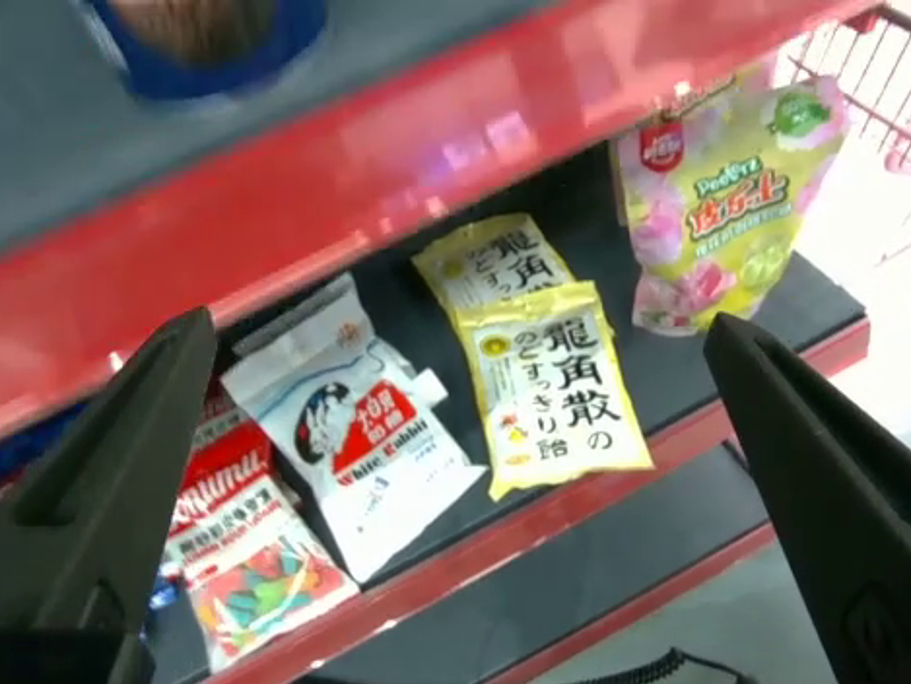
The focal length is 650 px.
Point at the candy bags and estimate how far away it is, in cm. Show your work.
Location: (562, 379)
Edges: (479, 402), (620, 373)
Apparent size = √((620 - 479)² + (402 - 373)²) = 144 px
Real size ≈ 12.3 cm
Distance from the camera = focal length · real size / apparent size = 650 · 12.3 / 144 = 55.5 cm
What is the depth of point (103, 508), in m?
0.08
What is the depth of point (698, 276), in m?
0.53
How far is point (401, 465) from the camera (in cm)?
53.5
